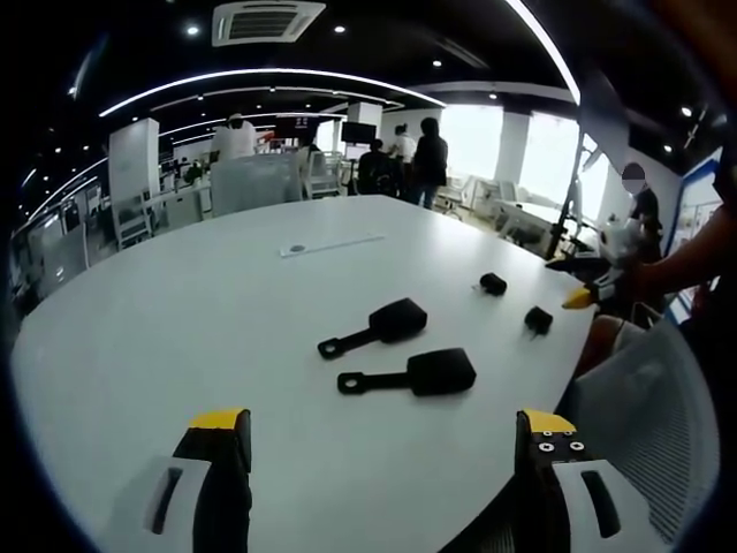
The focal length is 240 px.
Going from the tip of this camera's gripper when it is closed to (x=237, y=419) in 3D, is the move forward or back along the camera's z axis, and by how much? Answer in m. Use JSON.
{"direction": "back", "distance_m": 0.033}

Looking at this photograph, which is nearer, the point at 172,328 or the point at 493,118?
the point at 172,328

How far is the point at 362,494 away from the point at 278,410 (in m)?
0.12

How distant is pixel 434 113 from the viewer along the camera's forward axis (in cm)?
457.3

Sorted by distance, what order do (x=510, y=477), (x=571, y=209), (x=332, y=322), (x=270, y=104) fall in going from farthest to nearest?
1. (x=270, y=104)
2. (x=571, y=209)
3. (x=332, y=322)
4. (x=510, y=477)

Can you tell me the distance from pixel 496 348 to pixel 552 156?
4913 mm

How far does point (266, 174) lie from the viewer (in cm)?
95.6

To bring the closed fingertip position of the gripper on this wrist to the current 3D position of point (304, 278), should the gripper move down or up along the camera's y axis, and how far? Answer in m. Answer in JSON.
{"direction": "up", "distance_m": 0.091}

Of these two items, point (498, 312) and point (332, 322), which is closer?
point (332, 322)

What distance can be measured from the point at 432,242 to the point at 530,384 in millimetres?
478

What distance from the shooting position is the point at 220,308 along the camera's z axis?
346 millimetres

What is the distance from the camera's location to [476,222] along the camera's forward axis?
370.4 cm

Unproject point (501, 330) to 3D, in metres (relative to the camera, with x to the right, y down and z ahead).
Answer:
(0.199, 0.057, 0.364)

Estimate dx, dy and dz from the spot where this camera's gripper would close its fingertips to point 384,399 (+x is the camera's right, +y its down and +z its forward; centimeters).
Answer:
(0.1, 5.5, 13.4)

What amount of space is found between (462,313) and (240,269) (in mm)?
448

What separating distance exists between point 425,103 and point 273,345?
6.56 m

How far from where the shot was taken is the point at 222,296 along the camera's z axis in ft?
1.22

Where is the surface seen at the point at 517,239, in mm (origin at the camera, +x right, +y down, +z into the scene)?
(1506, -617, 2327)

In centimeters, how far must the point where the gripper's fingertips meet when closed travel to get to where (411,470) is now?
12.5

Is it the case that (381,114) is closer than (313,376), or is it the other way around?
(313,376)

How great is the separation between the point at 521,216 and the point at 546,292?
1751 mm

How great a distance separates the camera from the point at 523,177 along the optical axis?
3.75 metres

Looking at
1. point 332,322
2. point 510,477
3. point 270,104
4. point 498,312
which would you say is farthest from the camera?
point 270,104

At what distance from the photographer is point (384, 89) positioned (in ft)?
13.78

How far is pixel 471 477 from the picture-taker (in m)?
0.17

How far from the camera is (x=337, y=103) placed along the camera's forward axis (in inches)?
198.84

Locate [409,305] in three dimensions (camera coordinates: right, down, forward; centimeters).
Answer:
(4.1, 1.5, 34.6)
